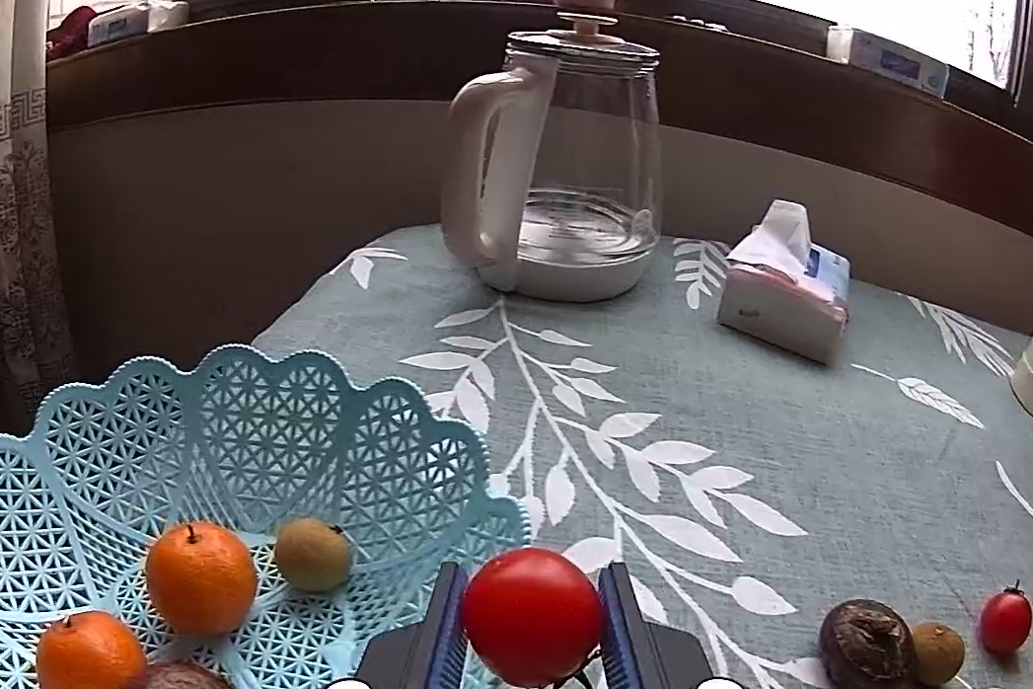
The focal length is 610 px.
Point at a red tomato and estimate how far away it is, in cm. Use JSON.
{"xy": [532, 610], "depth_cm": 10.5}
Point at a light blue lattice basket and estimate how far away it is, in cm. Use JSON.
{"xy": [49, 521], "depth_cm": 18.3}
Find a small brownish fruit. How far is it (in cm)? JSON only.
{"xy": [313, 552], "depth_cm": 20.2}
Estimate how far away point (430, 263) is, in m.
0.452
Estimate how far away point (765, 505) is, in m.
0.281
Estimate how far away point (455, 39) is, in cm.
53.6
